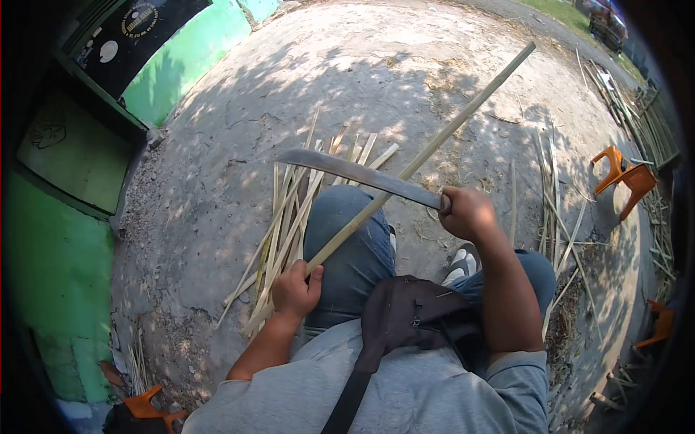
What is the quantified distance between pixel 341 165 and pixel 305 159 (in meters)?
0.06

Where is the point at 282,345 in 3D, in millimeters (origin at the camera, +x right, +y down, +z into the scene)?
(-120, 228, 349)

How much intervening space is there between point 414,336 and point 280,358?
0.24 meters

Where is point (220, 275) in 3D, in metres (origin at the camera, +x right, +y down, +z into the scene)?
(-0.545, 0.231, 0.816)

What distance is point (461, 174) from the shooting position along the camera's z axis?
2.682 feet

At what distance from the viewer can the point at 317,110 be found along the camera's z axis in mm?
981

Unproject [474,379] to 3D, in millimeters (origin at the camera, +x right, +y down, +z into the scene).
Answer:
(189, 238, 230)

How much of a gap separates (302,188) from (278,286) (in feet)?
1.73

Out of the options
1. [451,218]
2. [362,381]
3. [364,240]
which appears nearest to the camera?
[362,381]

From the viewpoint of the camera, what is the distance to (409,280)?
40.0 centimetres

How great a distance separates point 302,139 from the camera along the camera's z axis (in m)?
0.97

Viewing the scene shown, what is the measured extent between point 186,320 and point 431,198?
3.784ft

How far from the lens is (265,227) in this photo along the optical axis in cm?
85.8

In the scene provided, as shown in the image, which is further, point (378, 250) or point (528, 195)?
point (528, 195)

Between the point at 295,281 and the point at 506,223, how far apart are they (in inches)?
31.67

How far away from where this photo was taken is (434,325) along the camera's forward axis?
0.29 meters

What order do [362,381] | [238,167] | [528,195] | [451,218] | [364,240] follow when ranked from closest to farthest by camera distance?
[362,381] → [451,218] → [364,240] → [528,195] → [238,167]

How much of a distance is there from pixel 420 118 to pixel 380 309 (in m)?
0.90

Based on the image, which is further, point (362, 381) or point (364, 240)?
point (364, 240)

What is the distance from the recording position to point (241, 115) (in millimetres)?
1091

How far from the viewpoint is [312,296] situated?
394mm

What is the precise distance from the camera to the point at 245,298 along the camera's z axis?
78.4cm
